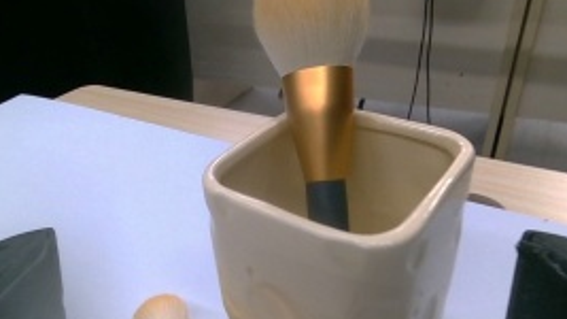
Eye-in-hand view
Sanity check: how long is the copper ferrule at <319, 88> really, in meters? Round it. 0.04
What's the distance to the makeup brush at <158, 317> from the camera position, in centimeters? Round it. 23
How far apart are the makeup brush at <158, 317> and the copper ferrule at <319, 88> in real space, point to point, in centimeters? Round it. 13
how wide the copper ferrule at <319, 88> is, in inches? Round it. 1
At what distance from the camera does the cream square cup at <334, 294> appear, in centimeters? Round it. 15
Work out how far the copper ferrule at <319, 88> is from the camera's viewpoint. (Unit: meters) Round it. 0.18
